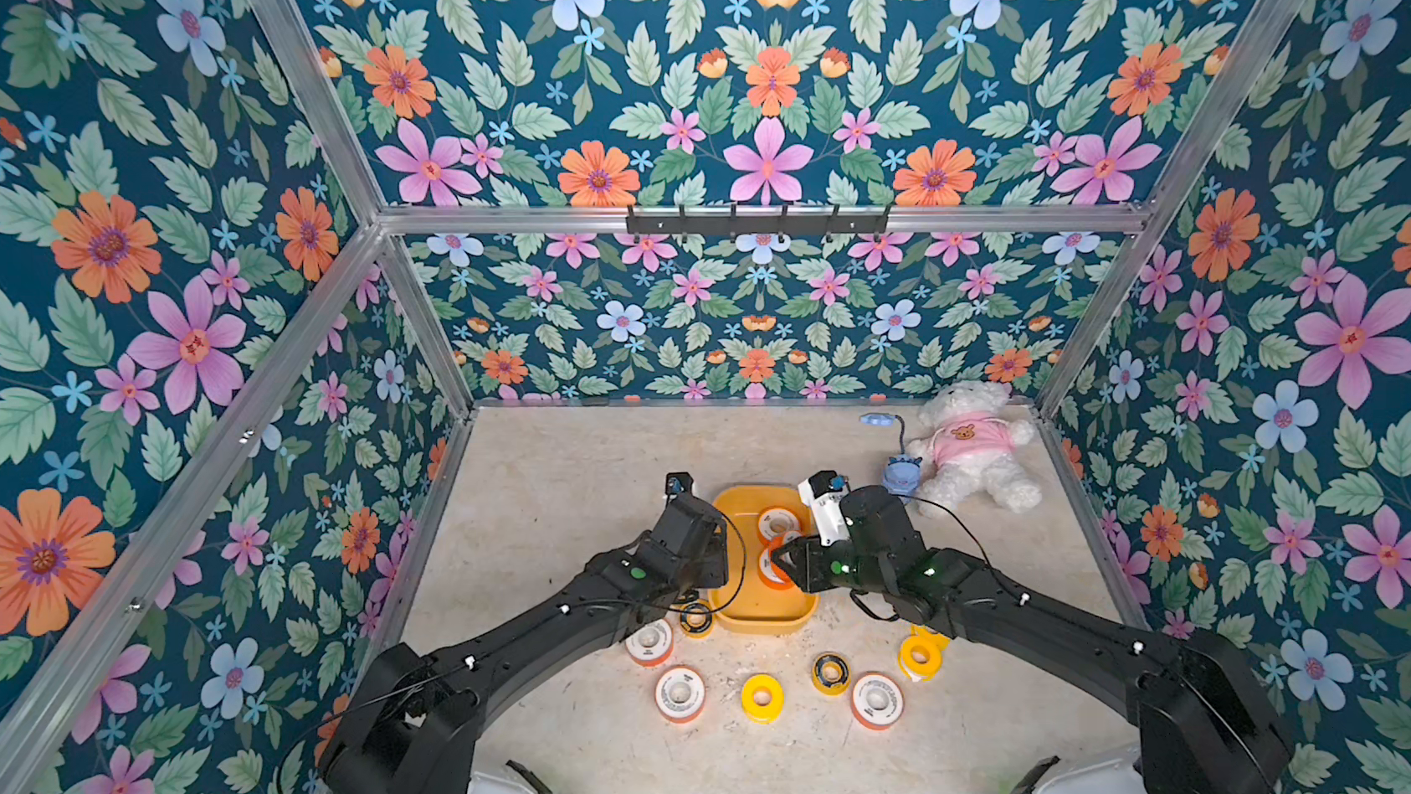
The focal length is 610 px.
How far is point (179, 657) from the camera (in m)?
0.644
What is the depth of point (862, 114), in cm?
84.3
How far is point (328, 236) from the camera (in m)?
0.873
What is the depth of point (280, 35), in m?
0.751
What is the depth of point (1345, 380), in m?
0.675
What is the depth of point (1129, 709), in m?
0.466
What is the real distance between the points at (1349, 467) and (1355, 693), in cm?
24.7
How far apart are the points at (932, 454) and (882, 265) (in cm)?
34.0
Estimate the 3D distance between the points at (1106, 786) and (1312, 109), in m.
0.794
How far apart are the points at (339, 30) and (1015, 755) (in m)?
1.276
